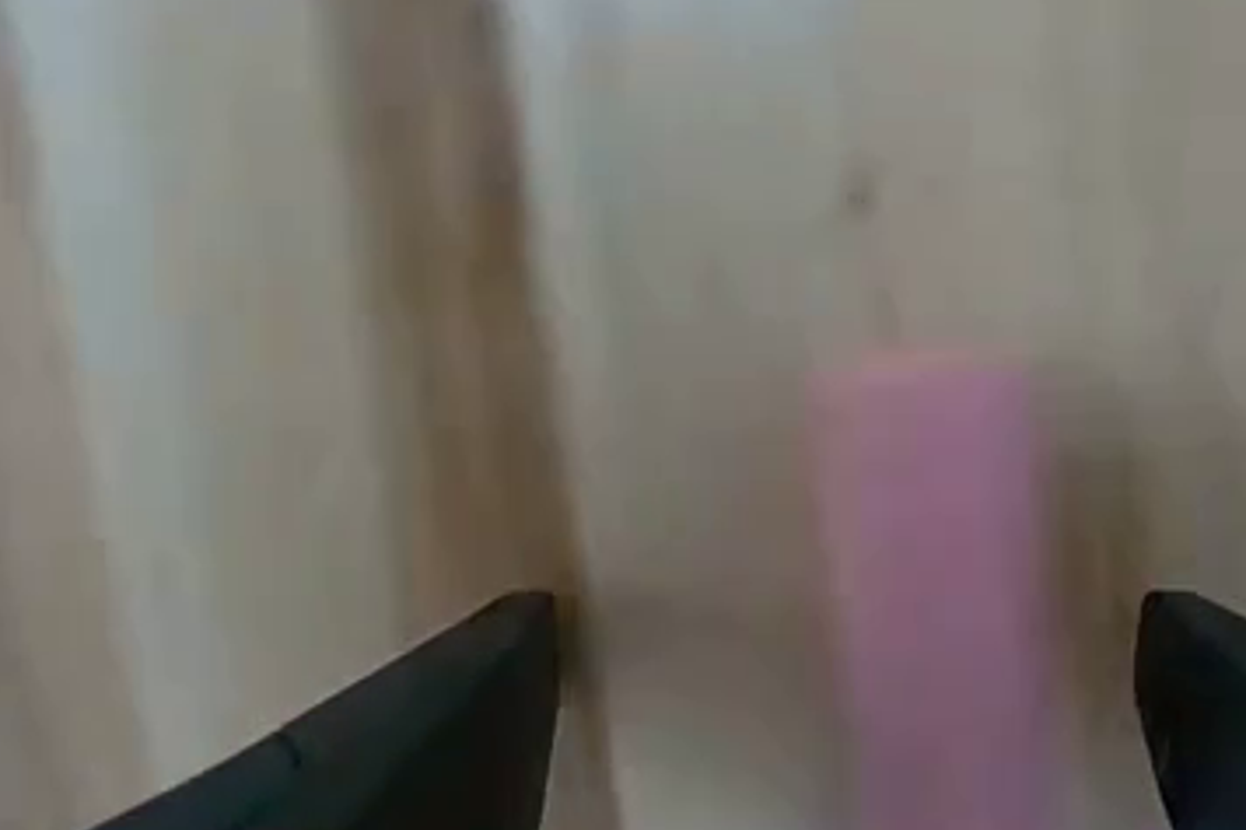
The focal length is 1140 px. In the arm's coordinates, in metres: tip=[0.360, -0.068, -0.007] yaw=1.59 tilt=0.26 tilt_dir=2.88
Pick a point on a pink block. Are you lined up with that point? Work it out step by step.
Pink block: at (936, 670)
Spot straight below the gripper: (855, 638)
Error right in the picture ≈ 0.009 m
Error up in the picture ≈ -0.004 m
Picture right, in the arm's axes = (cos(yaw), sin(yaw)) = (cos(1.59), sin(1.59)) = (-0.019, 1.000)
Picture up, in the arm's axes = (-sin(yaw), cos(yaw)) = (-1.000, -0.019)
Move = error right * picture right + error up * picture up = 0.009 * (-0.019, 1.000) + (-0.004) * (-1.000, -0.019) = (0.004, 0.009) m
Target = tip + move = (0.360, -0.068) + (0.004, 0.009) = (0.364, -0.059) m
Length of the move = sqrt(0.004^2 + 0.009^2) = 0.010 m
Lined up (within 0.02 m)? 0.010 < 0.02, so yes
